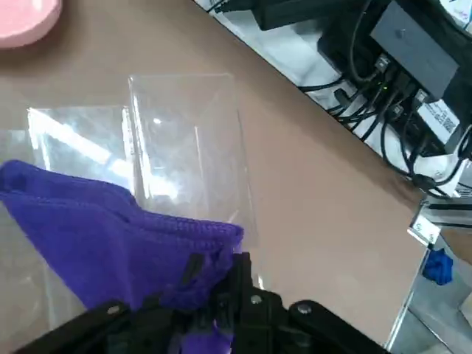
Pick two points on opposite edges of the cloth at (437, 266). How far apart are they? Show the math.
Real span: about 18.8 cm
Edge pixels: (436, 283), (438, 250)
Span in pixels = sqrt((438 - 436)^2 + (283 - 250)^2) = 33 px
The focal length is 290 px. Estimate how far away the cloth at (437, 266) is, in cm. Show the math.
Distance from the camera = focal length * real span / span in pixels = 290 * 18.8 / 33 = 165.2 cm
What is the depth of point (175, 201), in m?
0.339
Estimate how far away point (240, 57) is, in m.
0.380
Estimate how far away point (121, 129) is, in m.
0.328
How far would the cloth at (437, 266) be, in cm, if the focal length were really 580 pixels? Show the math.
Distance from the camera = focal length * real span / span in pixels = 580 * 18.8 / 33 = 330.4 cm
